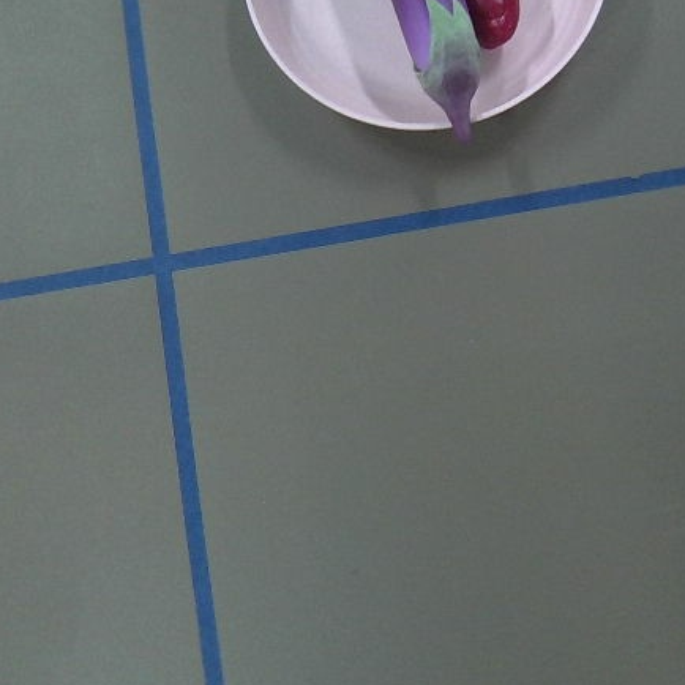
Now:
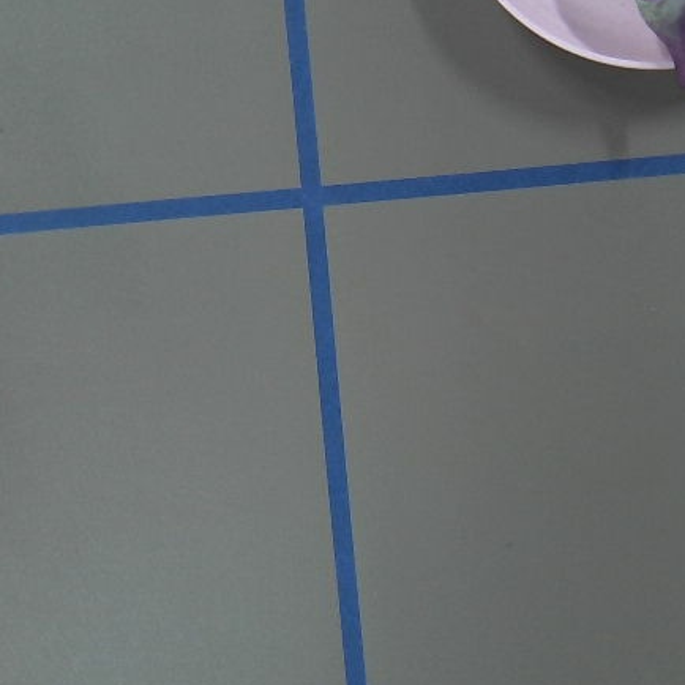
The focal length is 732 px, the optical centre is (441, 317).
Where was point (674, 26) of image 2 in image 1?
[442, 90]
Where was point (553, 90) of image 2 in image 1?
[367, 155]
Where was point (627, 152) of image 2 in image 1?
[437, 203]
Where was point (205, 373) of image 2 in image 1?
[75, 427]
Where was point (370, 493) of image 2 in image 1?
[223, 529]
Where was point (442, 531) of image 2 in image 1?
[291, 562]
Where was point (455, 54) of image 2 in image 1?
[280, 132]
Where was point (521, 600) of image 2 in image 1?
[368, 626]
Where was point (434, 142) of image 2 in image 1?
[266, 209]
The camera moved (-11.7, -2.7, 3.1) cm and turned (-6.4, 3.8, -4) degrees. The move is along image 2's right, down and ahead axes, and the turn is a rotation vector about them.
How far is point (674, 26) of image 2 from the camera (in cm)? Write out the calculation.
Match in image 1: (442, 90)
Lens distortion: small
With the camera's turn undone = (442, 90) rotated by (6.4, -3.8, 4) degrees = (412, -5)
Disparity in x = 412 - 674 = -262 px
Pixels from centre = 412 - 441 = -29 px
Depth = (focal length * move right - pixels from centre * move ahead) / disparity = (732 * (-11.7) - (-29) * 3.1) / (-262) = (-8564.4 - (-89.9)) / (-262) = -8474.5 / (-262) = 32.3 cm
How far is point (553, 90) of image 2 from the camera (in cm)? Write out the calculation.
Match in image 1: (367, 155)
Lens distortion: small
With the camera's turn undone = (367, 155) rotated by (6.4, -3.8, 4) degrees = (329, 58)
Disparity in x = 329 - 553 = -224 px
Pixels from centre = 329 - 441 = -112 px
Depth = (focal length * move right - pixels from centre * move ahead) / disparity = (732 * (-11.7) - (-112) * 3.1) / (-224) = (-8564.4 - (-347.2)) / (-224) = -8217.2 / (-224) = 36.7 cm
